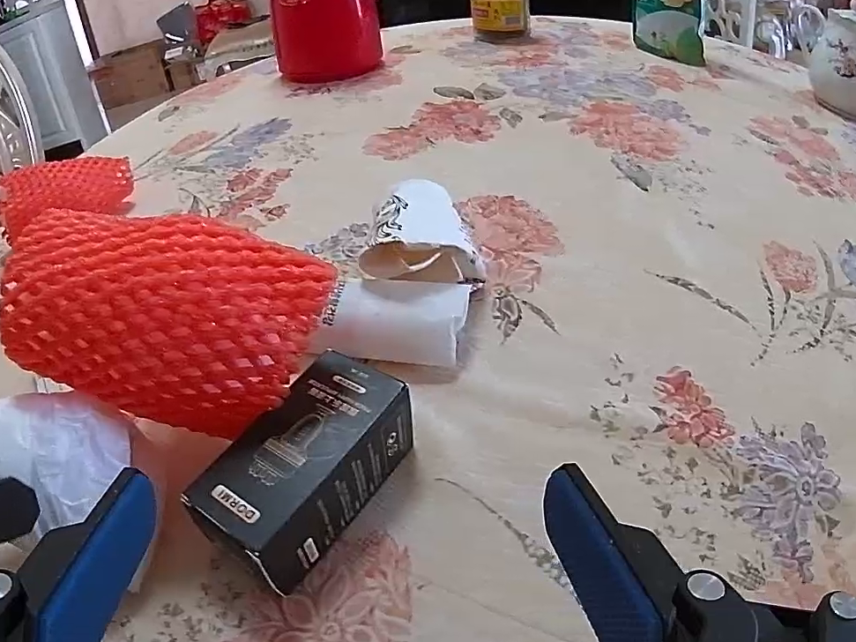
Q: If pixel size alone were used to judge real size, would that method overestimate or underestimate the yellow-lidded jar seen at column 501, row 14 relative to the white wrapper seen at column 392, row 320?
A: underestimate
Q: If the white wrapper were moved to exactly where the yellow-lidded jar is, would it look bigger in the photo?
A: no
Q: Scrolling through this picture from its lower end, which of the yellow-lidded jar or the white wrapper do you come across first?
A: the white wrapper
